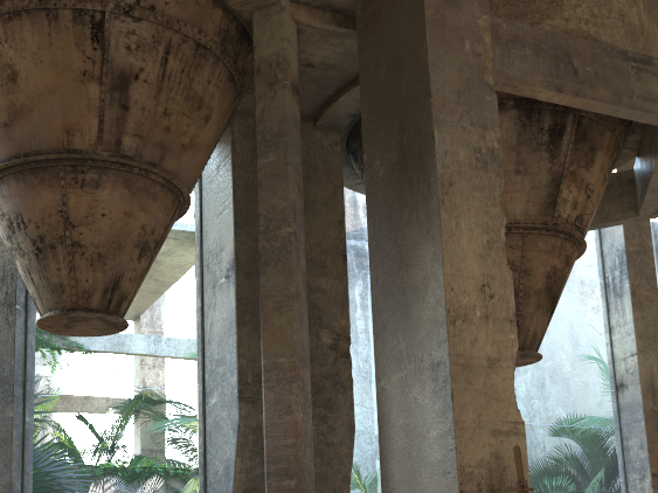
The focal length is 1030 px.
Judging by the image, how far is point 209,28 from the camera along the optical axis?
9.42m

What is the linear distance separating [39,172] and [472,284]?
3.87 m

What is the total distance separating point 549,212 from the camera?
11032 millimetres

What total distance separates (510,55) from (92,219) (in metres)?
4.11

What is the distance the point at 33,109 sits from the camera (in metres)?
8.85

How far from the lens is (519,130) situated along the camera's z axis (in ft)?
35.6

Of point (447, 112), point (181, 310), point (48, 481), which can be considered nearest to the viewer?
point (447, 112)

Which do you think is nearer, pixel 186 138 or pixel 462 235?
pixel 462 235

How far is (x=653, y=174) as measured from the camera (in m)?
11.9

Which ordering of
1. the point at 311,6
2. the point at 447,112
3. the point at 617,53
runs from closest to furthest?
the point at 447,112
the point at 311,6
the point at 617,53

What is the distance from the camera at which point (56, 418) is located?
5796cm

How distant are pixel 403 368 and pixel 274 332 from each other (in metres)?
1.24

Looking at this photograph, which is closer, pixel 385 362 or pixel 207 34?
pixel 385 362

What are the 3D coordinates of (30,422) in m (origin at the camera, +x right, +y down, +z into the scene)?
(-11.24, 6.61, 38.01)

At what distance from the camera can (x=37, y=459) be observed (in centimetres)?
3988

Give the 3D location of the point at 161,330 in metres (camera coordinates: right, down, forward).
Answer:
(-8.81, 4.41, 53.89)

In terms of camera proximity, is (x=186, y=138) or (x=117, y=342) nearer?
(x=186, y=138)

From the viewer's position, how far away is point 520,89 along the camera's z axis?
986cm

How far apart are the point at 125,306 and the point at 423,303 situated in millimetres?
3021

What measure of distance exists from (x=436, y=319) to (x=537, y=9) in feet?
14.0

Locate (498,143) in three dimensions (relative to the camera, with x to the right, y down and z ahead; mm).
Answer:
(1324, -794, 8231)

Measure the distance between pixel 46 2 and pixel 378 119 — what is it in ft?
9.51

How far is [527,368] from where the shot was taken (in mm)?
58409
